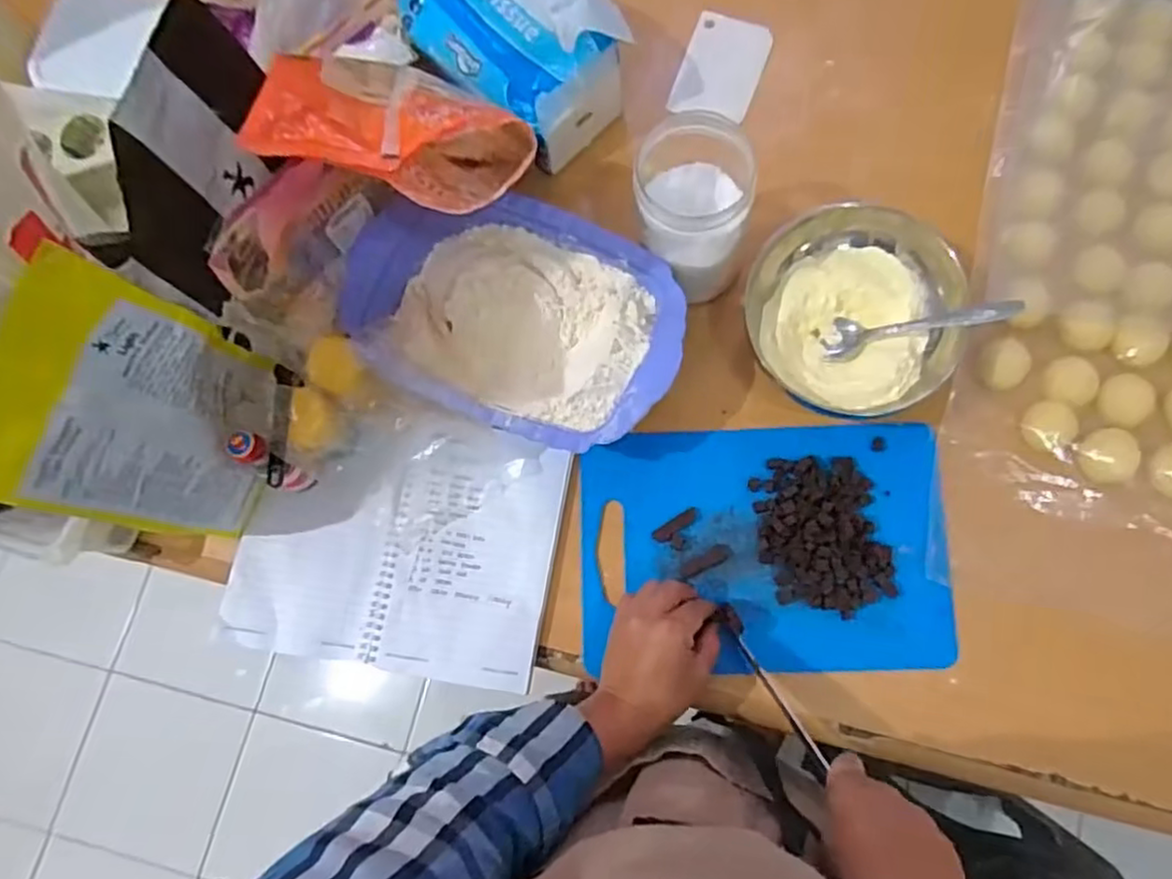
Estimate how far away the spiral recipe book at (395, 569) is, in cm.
55.8
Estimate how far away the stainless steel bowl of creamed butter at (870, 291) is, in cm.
53.8
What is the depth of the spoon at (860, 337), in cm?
53.5
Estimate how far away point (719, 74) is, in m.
0.62
